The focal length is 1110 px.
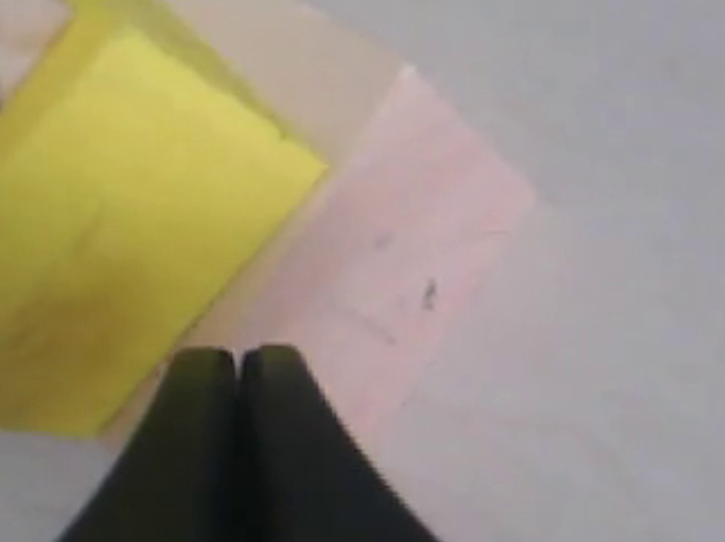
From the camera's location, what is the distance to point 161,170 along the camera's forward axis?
0.15m

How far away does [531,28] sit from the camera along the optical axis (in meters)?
0.26

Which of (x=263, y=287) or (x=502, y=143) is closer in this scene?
(x=263, y=287)

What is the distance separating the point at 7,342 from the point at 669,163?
148 millimetres

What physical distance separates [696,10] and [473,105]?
51 millimetres

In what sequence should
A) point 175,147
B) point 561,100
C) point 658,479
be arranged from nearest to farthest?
1. point 175,147
2. point 658,479
3. point 561,100

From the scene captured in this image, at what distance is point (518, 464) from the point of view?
0.24 meters

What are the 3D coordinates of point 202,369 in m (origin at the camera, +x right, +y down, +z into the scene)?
(-0.016, 0.010, 0.111)

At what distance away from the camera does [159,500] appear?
0.09 metres

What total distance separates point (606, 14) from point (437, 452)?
0.336 feet

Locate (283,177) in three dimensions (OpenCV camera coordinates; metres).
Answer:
(-0.012, -0.015, 0.176)

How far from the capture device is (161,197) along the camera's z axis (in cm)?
15.5

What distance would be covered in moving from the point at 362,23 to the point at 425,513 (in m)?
0.12

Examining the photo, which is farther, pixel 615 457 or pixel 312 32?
pixel 615 457

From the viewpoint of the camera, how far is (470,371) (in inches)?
9.68

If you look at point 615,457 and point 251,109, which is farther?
point 615,457

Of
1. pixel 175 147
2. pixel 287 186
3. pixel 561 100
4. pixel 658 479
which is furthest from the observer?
pixel 561 100

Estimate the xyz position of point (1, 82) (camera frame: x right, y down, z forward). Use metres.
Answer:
(-0.043, -0.022, 0.128)

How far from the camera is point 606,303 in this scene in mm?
239

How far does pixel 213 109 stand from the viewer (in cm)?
15.5

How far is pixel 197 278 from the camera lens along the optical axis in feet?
0.56

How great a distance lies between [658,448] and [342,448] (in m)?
0.15

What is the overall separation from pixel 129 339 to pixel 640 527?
112mm
